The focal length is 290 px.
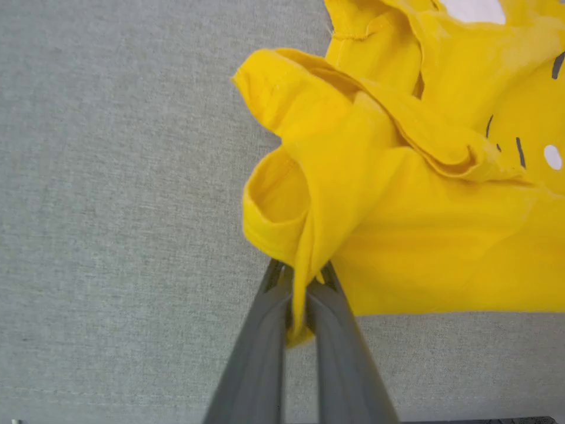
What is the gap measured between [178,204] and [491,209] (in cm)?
15.0

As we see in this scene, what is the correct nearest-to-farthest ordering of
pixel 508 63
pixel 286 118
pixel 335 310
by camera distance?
pixel 335 310 → pixel 286 118 → pixel 508 63

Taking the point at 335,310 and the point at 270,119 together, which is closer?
the point at 335,310

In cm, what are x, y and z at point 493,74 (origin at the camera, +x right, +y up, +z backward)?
(13.5, 8.9, -17.2)

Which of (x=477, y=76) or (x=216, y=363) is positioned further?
(x=477, y=76)

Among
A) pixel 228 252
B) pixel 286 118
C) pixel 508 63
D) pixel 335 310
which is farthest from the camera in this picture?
pixel 508 63

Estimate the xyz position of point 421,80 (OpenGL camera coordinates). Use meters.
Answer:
(0.085, 0.081, -0.170)

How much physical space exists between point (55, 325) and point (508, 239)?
22.2 cm

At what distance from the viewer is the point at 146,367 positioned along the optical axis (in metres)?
0.144

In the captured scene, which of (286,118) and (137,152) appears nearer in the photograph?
(286,118)

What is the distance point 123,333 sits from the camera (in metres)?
0.144

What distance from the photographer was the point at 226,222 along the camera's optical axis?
15.4cm

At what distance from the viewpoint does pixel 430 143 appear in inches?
4.32

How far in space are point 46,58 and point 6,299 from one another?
0.126 metres

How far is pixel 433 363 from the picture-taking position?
0.156m

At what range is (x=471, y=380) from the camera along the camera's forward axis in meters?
0.158

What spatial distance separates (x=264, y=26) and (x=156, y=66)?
0.069 m

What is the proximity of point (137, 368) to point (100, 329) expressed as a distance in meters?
0.026

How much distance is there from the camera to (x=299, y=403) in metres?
0.149

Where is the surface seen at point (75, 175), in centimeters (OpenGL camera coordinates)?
(-10.2, 1.8, -15.1)

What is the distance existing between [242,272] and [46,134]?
0.396ft

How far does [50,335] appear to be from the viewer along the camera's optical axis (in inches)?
5.57

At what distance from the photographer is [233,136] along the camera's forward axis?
0.162 m
